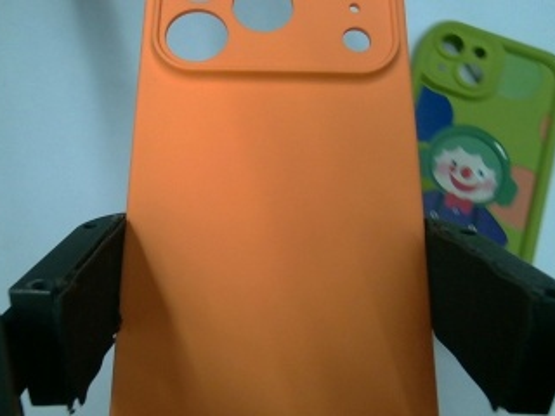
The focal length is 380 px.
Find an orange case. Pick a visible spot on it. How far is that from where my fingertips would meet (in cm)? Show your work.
Where the fingertips would meet: at (264, 230), depth ≈ 11.2 cm
Orange case: at (276, 325), depth ≈ 7.8 cm
Ahead = object depth - fingertip depth = 7.8 - 11.2 = -3.4 cm
Right of the fingertips ≈ 0.0 cm
Down from the fingertips ≈ 1.8 cm
Straight-line distance = sqrt(ahead^2 + right^2 + down^2) = sqrt((-3.4)^2 + 0.0^2 + 1.8^2) = 3.8 cm
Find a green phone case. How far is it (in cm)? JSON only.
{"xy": [489, 82], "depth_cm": 18.4}
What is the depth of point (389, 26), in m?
0.091
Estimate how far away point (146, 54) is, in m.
0.092
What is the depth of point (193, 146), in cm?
8.7
